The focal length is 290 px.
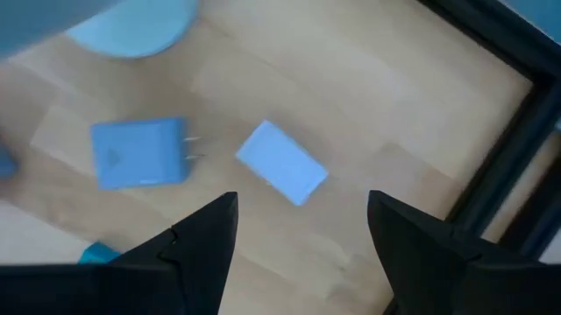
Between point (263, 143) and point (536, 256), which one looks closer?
point (263, 143)

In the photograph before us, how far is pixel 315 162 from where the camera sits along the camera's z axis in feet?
0.69

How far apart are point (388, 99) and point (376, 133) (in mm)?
28

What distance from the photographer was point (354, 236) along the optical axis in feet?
0.77

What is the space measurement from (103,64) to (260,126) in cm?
12.2

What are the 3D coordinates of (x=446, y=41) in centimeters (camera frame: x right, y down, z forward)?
(13.1, -9.0, 22.1)

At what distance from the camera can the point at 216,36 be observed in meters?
0.21

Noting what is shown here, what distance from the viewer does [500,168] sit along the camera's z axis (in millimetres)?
221

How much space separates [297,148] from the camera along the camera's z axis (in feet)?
0.68

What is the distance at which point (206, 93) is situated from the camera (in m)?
0.21

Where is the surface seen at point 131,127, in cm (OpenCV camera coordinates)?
(-9.6, -1.9, 18.6)

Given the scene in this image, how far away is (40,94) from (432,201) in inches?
12.34

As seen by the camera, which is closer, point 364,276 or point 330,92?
point 330,92

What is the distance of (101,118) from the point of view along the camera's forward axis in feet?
0.69

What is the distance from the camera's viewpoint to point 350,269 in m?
0.24

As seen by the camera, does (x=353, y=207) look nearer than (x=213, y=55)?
No

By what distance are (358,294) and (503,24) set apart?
237 mm

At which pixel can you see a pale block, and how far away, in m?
(282, 173), 0.210 m
